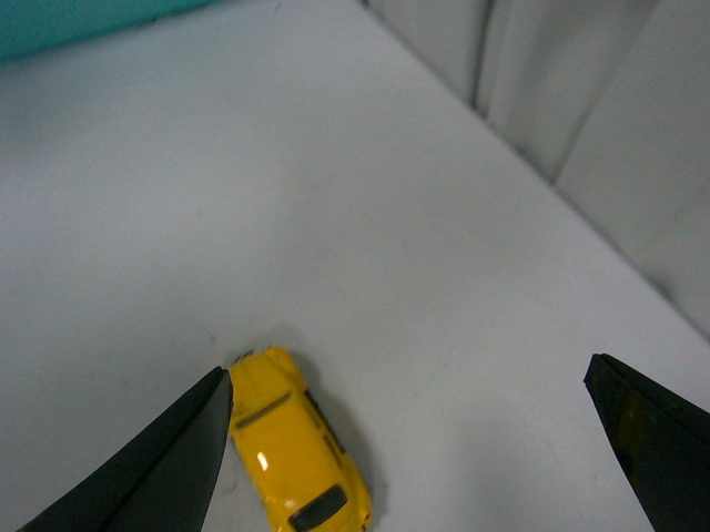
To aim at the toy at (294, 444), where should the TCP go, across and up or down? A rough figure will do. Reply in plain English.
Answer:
The planar move that aligns the end effector with the toy at (294, 444) is 0.04 metres left and 0.09 metres down.
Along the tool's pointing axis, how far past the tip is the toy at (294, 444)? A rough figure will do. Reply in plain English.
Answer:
Along the tool axis, the toy at (294, 444) sits beyond the tool tip by 0.05 metres.
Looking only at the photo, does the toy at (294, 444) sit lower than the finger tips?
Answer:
Yes.
